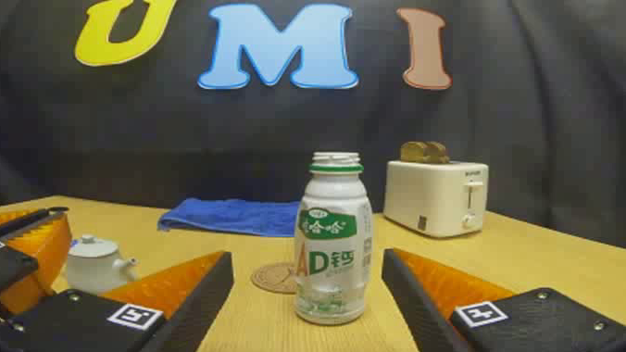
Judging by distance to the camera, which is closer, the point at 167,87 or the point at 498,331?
the point at 498,331

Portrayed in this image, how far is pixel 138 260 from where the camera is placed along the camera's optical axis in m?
0.349

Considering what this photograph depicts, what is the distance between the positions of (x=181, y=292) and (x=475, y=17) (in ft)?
3.188

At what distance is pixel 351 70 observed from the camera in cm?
67.4

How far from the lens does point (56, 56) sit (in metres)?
0.608

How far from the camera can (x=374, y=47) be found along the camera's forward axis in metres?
0.670

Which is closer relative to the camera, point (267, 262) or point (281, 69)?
point (267, 262)

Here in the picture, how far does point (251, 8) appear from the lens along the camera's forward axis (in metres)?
0.645

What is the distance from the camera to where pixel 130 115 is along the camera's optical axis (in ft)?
2.119

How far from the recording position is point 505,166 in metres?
0.718

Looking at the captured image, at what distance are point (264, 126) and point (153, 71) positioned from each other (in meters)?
0.332

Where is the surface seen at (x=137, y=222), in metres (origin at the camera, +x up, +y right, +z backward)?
(-0.109, -0.352, -0.534)

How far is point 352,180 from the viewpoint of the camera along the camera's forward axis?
232 millimetres

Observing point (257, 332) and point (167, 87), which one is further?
point (167, 87)

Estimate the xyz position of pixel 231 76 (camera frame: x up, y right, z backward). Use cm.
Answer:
(26.4, -18.6, -65.8)

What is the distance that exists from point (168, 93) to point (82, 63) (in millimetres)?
330

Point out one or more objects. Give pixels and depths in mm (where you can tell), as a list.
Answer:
- teapot (93, 263): 208 mm
- folded blue cloth (231, 216): 566 mm
- wooden table (545, 261): 330 mm
- water bottle (332, 239)
- white toaster (436, 196): 479 mm

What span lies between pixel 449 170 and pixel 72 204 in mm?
869
